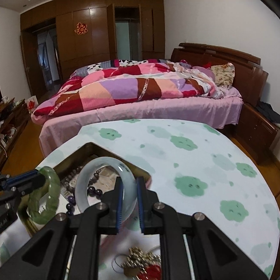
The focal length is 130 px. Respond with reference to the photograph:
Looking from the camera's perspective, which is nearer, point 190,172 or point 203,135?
point 190,172

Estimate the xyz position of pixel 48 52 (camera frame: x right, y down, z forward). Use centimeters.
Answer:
(-301.8, -310.1, 294.7)

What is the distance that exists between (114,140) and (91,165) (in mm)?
190

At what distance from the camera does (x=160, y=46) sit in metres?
2.765

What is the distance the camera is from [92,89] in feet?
2.600

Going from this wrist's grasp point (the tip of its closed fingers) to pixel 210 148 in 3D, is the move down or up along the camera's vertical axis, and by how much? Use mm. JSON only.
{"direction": "up", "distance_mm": 23}

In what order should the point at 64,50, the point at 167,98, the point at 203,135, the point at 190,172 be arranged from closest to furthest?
1. the point at 190,172
2. the point at 203,135
3. the point at 167,98
4. the point at 64,50

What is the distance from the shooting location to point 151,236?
157mm

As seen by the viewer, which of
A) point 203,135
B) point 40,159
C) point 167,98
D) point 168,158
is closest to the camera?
point 168,158

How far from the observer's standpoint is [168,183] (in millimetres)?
233

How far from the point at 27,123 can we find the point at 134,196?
243.1 centimetres

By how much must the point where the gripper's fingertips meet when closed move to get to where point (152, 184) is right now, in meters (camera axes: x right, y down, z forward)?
(0.034, 0.037, 0.106)

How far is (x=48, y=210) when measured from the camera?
0.102 m

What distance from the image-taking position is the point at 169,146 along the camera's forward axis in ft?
1.004

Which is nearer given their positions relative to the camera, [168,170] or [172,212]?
[172,212]

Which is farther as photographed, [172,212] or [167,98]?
[167,98]

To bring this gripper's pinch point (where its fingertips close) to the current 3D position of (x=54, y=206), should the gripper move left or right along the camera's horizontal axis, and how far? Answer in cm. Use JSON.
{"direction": "left", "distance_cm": 7.9}

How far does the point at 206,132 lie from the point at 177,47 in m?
3.018

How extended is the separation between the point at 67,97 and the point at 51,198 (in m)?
0.850

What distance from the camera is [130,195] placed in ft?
0.357

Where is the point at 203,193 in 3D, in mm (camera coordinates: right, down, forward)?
(121, 96, 211)

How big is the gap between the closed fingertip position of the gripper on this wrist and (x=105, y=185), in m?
0.117

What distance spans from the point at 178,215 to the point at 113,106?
2.648 feet

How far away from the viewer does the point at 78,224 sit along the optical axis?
60 mm

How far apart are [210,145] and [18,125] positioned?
7.382 ft

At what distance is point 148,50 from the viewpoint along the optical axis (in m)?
2.721

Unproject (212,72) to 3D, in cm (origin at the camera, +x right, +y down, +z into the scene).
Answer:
(91.6, -84.4, 129.9)
